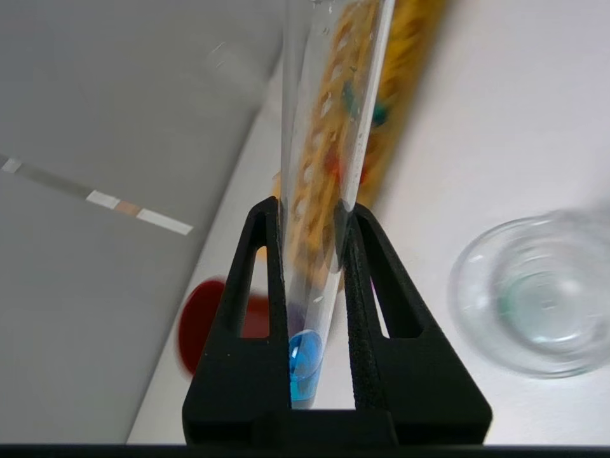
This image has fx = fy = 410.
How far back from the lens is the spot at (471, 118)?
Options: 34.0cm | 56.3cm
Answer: 34.0cm
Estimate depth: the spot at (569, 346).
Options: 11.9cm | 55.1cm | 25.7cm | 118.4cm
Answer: 25.7cm
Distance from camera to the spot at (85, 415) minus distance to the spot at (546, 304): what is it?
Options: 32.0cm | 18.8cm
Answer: 18.8cm
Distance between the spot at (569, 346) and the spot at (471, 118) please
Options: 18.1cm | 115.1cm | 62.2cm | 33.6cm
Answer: 18.1cm
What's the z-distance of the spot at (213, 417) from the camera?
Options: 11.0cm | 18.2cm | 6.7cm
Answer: 6.7cm
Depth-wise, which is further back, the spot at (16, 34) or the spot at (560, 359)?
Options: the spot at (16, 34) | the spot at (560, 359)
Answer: the spot at (16, 34)
